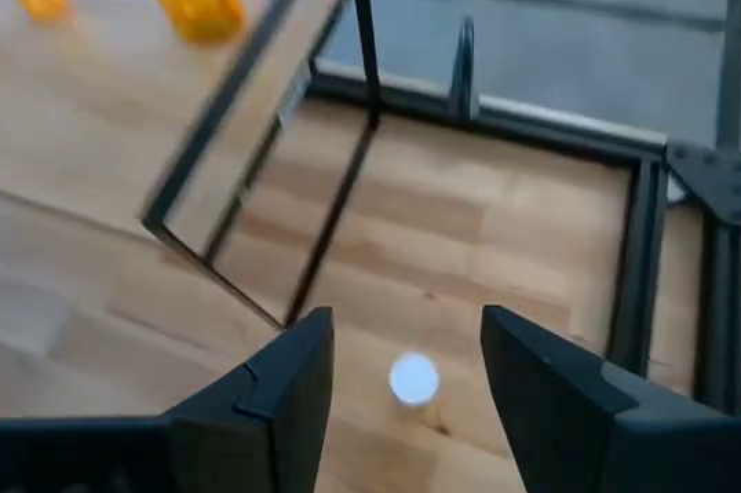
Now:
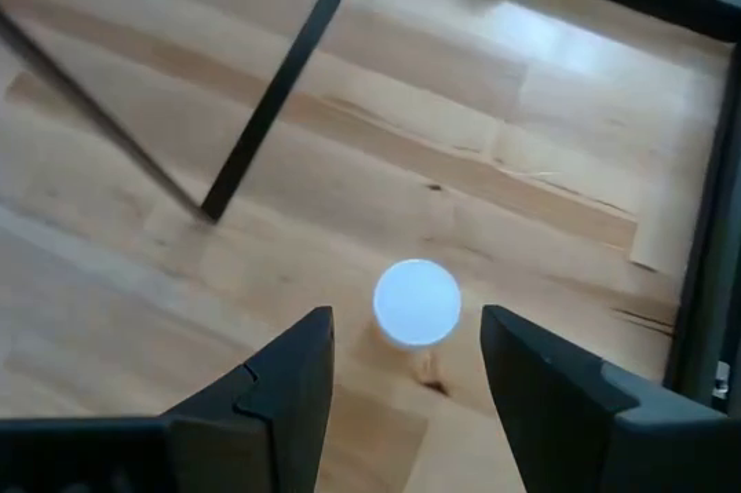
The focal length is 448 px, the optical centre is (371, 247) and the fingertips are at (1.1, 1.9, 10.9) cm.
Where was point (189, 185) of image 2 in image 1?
[273, 312]
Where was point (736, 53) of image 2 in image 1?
[630, 180]
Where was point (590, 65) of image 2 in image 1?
[530, 197]
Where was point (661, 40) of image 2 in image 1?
[580, 174]
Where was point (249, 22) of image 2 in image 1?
[301, 197]
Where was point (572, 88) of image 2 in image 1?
[518, 215]
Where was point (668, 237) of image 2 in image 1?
[592, 315]
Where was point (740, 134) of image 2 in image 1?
[631, 240]
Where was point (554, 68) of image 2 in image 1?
[505, 202]
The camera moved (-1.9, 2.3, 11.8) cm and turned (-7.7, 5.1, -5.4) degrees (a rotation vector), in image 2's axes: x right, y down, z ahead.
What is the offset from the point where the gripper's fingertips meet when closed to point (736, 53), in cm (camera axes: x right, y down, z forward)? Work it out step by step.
Same point in image 1: (630, 180)
Lens distortion: small
Without the rotation = (630, 180) rotated by (7.7, -5.1, 5.4) degrees = (593, 144)
Shift in x = 593 - 736 = -143 px
Pixels from centre = 593 - 371 = 222 px
Depth = (focal length * move right - pixels from centre * move ahead) / shift = (448 * (-1.9) - 222 * 11.8) / (-143) = (-851.2 - 2619.6) / (-143) = -3470.8 / (-143) = 24.3 cm
Right of the camera: about 20.1 cm
Down from the camera: about -10.7 cm
From the fingertips = (right, down, depth) - fingertips = (20.1, -10.7, 24.3) - (1.1, 1.9, 10.9) = (19.0, -12.6, 13.4) cm
Would closing now pinch that exact spot? no
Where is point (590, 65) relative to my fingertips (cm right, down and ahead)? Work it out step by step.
Same point in image 1: (530, 197)
Lens distortion: small
Without the rotation = (530, 197) rotated by (7.7, -5.1, 5.4) degrees = (496, 150)
Shift in x = 496 - 590 = -94 px
Pixels from centre = 496 - 371 = 125 px
Depth = (focal length * move right - pixels from centre * move ahead) / shift = (448 * (-1.9) - 125 * 11.8) / (-94) = (-851.2 - 1475) / (-94) = -2326.2 / (-94) = 24.7 cm
Right of the camera: about 12.3 cm
Down from the camera: about -10.2 cm
From the fingertips = (right, down, depth) - fingertips = (12.3, -10.2, 24.7) - (1.1, 1.9, 10.9) = (11.2, -12.1, 13.8) cm
Would closing now pinch that exact spot? no
